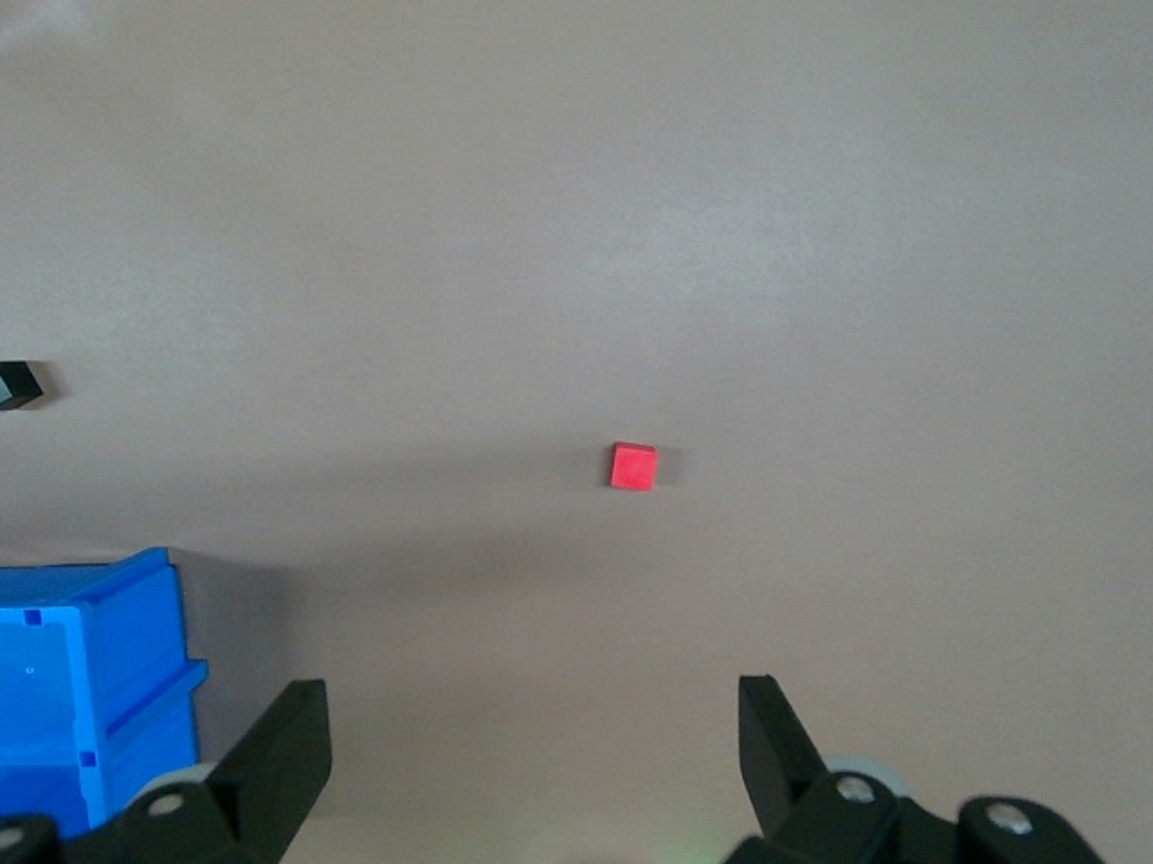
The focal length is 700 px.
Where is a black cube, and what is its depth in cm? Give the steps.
Position in the image: (15, 386)
Edges: (22, 360), (22, 405)
Size in pixels = 405 - 360 = 45 px
Real size ≈ 4.3 cm
Distance from the camera = focal length × real size / size in pixels = 700 × 4.3 / 45 = 66.9 cm
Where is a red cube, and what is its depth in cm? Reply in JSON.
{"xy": [633, 467], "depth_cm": 61.1}
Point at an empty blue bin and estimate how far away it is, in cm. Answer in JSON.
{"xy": [90, 668], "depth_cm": 52.5}
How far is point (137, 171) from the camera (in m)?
0.62
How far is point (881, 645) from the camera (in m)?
0.66
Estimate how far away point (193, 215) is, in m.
0.63
